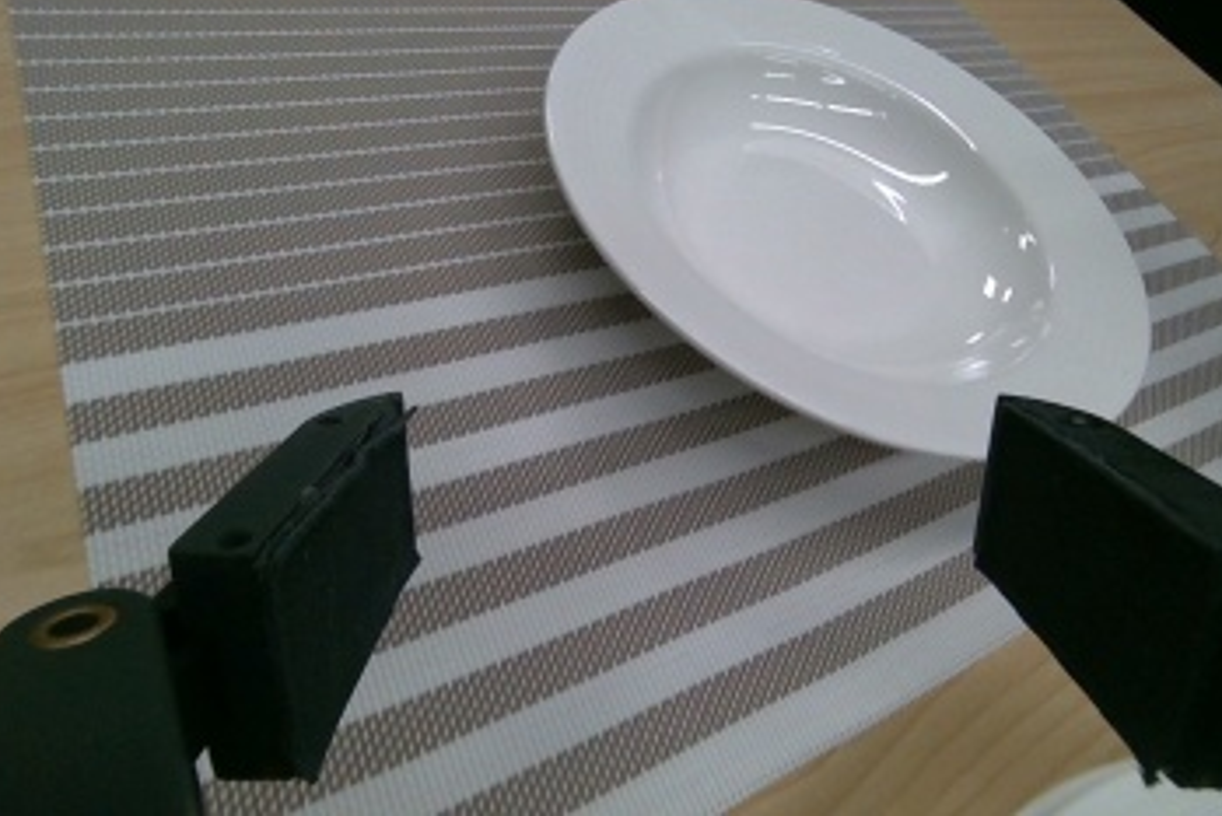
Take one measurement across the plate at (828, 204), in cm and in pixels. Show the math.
Real size ≈ 20.5 cm
Edges: (573, 38), (1123, 405)
Size in the image = sqrt((1123 - 573)^2 + (405 - 38)^2) = 661 px
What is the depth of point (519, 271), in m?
0.234
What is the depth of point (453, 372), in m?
0.207
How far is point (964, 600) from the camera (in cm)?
21.5
